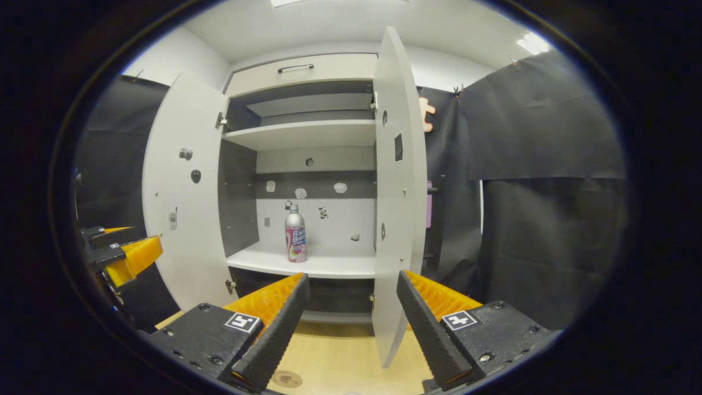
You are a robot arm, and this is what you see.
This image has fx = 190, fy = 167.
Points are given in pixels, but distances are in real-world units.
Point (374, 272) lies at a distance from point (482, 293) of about 90.1 cm.
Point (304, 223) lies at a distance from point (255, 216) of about 30.7 cm.
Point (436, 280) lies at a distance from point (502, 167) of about 87.8 cm.
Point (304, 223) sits 57.5 cm from the camera.
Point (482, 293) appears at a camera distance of 77.7 cm.
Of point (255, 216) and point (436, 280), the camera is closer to point (255, 216).
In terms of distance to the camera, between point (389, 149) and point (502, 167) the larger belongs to point (502, 167).
